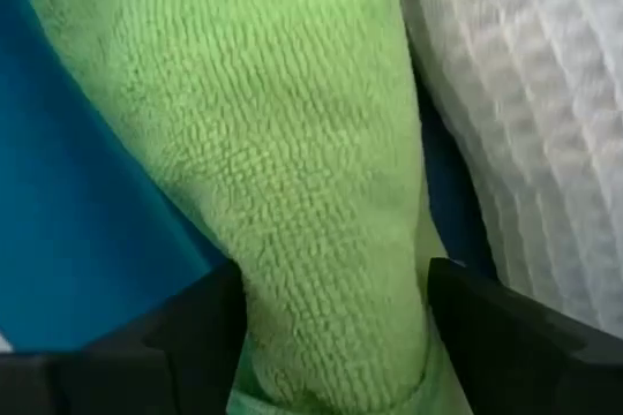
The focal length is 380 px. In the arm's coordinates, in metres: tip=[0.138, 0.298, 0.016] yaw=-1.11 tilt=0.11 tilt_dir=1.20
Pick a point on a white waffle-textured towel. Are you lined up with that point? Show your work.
White waffle-textured towel: at (567, 150)
Spot straight below the gripper: (347, 270)
Offset right in the picture ≈ 0.050 m
Offset up in the picture ≈ 0.036 m
Picture right, in the arm's axes = (cos(yaw), sin(yaw)) = (cos(-1.11), sin(-1.11)) = (0.445, -0.896)
Picture up, in the arm's axes = (-sin(yaw), cos(yaw)) = (0.896, 0.445)
Move = offset right × picture right + offset up × picture up = 0.050 × (0.445, -0.896) + 0.036 × (0.896, 0.445) = (0.055, -0.029) m
Goal = tip + move = (0.138, 0.298) + (0.055, -0.029) = (0.193, 0.269) m
Distance to move = √(0.055² + (-0.029)²) = 0.062 m
Lined up (within 0.02 m)? 0.062 ≥ 0.02, so no
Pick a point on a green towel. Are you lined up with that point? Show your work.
Green towel: at (312, 197)
Spot straight below the gripper: (347, 270)
Offset right in the picture ≈ -0.009 m
Offset up in the picture ≈ 0.027 m
Picture right, in the arm's axes = (cos(yaw), sin(yaw)) = (cos(-1.11), sin(-1.11)) = (0.445, -0.896)
Picture up, in the arm's axes = (-sin(yaw), cos(yaw)) = (0.896, 0.445)
Move = offset right × picture right + offset up × picture up = -0.009 × (0.445, -0.896) + 0.027 × (0.896, 0.445) = (0.020, 0.020) m
Goal = tip + move = (0.138, 0.298) + (0.020, 0.020) = (0.158, 0.318) m
Distance to move = √(0.020² + 0.020²) = 0.028 m
Lined up (within 0.02 m)? 0.028 ≥ 0.02, so no
